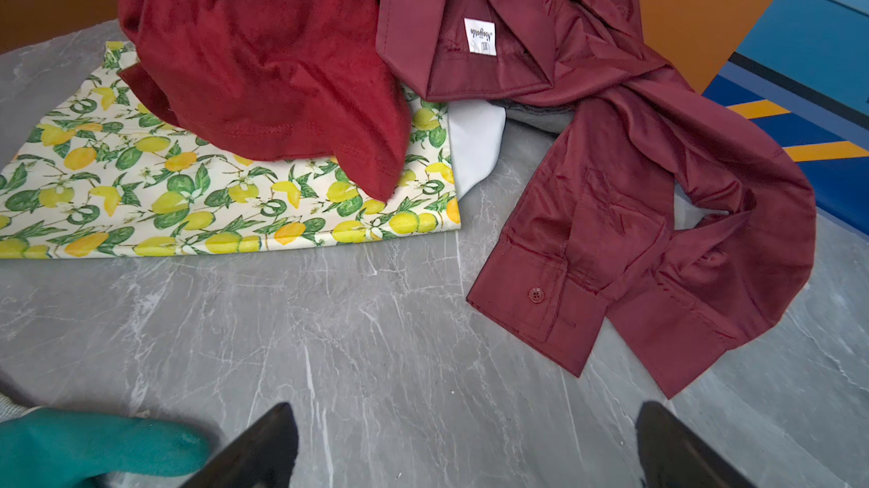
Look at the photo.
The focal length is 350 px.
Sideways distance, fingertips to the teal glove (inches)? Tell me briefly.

Best guess: 8 in to the left.

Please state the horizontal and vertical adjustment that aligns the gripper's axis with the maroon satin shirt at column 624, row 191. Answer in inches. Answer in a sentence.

It's 6 in to the right and 1 in down.

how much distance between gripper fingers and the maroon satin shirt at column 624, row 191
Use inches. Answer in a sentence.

I estimate 10 in.

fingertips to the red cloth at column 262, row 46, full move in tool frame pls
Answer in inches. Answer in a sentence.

Measured from the fingertips in the gripper's own frame, the red cloth at column 262, row 46 lies 6 in to the left, 3 in up and 9 in forward.

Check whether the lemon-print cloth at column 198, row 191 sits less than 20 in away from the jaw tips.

Yes.

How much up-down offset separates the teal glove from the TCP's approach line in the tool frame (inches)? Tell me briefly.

Roughly 4 in down.

